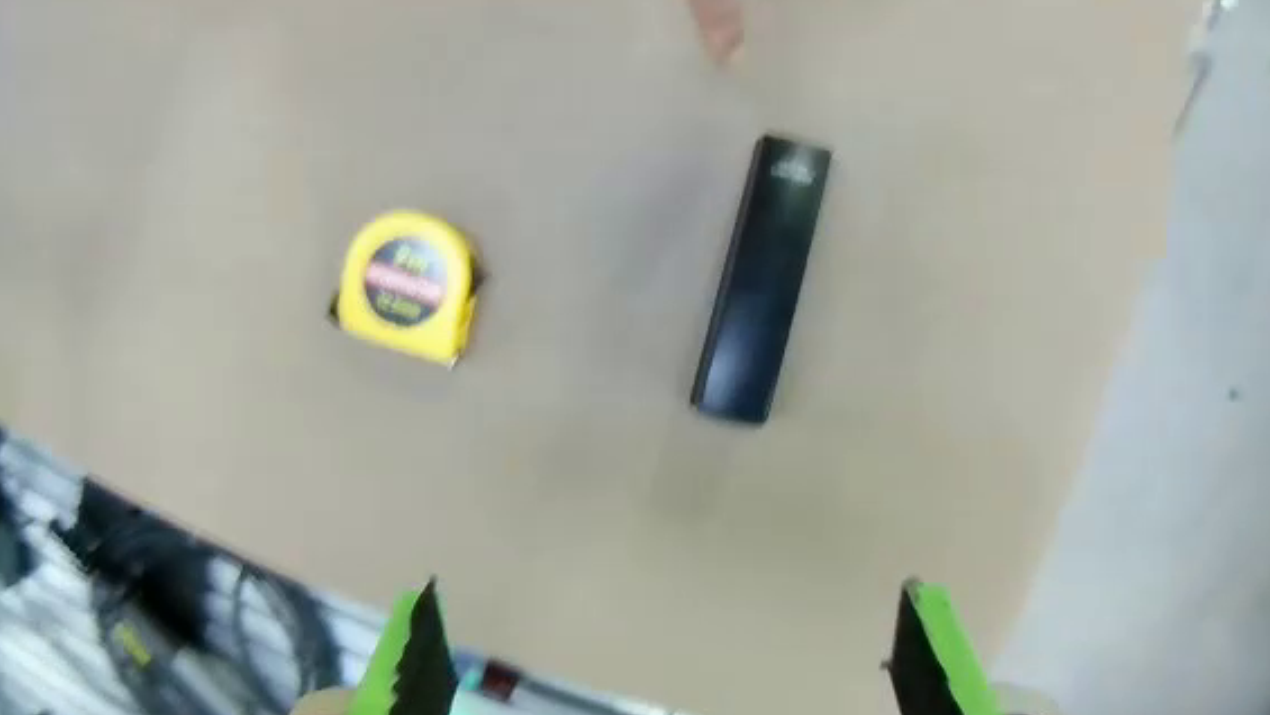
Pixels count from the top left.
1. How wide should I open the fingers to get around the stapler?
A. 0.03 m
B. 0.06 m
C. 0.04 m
A
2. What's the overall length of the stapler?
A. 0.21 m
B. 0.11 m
B
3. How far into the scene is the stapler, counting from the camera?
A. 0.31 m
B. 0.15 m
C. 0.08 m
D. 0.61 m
A
